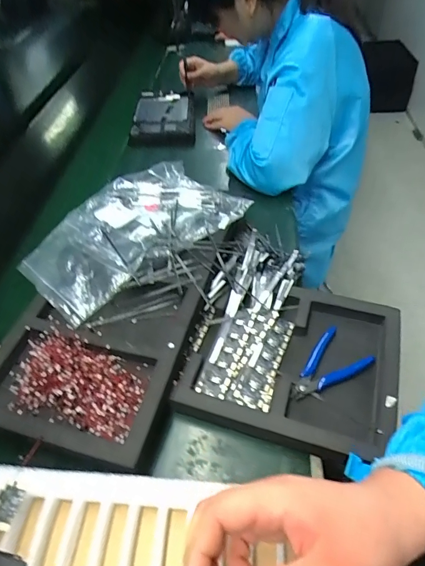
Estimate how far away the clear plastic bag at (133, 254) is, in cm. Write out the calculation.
Edges: (69, 326), (226, 193)
True size ≈ 33.3 cm
Size in the image = sqrt((226 - 69)^2 + (326 - 193)^2) = 206 px
Focal length ≈ 390 px
Depth = focal length * true size / size in the image = 390 * 33.3 / 206 = 63.0 cm
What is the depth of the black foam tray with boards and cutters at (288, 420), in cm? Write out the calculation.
Edges: (171, 394), (398, 394)
True size ≈ 29.2 cm
Size in the image = 398 - 171 = 227 px
Depth = focal length * true size / size in the image = 390 * 29.2 / 227 = 50.2 cm
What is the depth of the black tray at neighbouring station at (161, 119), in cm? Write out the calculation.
Edges: (132, 119), (195, 119)
True size ≈ 15.4 cm
Size in the image = 195 - 132 = 63 px
Depth = focal length * true size / size in the image = 390 * 15.4 / 63 = 95.3 cm
